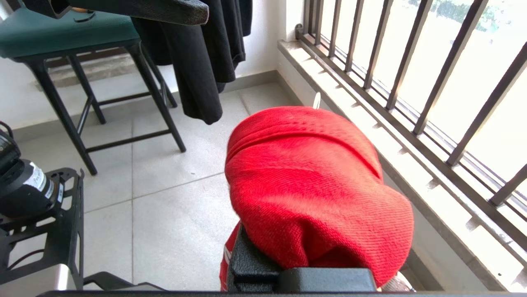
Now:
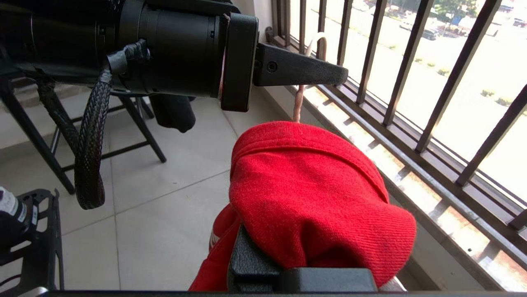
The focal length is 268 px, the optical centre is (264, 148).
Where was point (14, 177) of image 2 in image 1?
[43, 154]
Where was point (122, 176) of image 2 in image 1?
[142, 162]
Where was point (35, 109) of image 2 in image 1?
[66, 89]
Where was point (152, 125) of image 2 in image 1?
[176, 114]
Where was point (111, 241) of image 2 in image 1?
[127, 224]
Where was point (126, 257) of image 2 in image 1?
[140, 241]
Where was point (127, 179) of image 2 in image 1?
[147, 165]
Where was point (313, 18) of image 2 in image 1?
[347, 17]
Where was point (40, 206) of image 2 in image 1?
[65, 184]
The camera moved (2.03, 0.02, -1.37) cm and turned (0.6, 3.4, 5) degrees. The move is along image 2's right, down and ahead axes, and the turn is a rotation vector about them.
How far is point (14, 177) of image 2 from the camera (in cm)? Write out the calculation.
Same point in image 1: (43, 154)
Lens distortion: small
Corrected for the turn = (43, 154) rotated by (-0.6, -3.4, -5) degrees = (16, 178)
Disparity in x = 16 − 14 = 2 px, too small to triangulate
Depth by eye ≈ 130.2 cm
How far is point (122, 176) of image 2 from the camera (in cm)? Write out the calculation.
Same point in image 1: (142, 162)
Lens distortion: small
Corrected for the turn = (142, 162) rotated by (-0.6, -3.4, -5) degrees = (124, 177)
Disparity in x = 124 − 122 = 2 px, too small to triangulate
Depth by eye ≈ 123.5 cm
